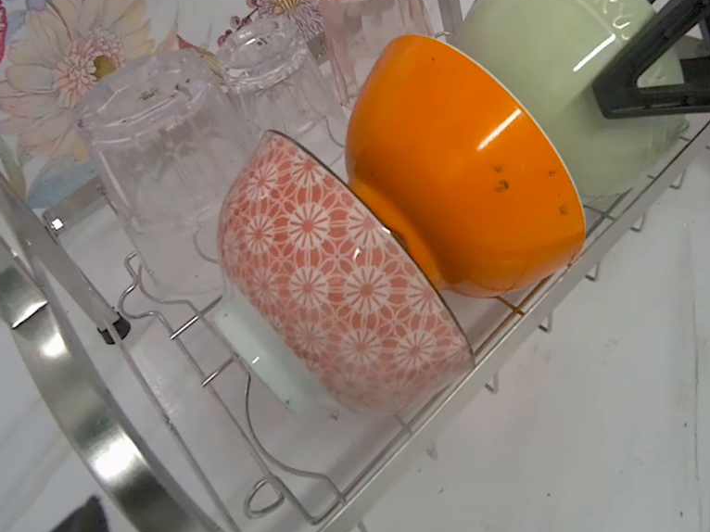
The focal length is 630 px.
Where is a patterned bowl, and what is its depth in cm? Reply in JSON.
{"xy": [315, 260], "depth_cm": 19.8}
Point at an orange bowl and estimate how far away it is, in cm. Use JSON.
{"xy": [458, 171], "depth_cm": 22.3}
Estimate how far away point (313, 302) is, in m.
0.198
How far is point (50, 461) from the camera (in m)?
0.329
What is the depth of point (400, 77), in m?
0.241
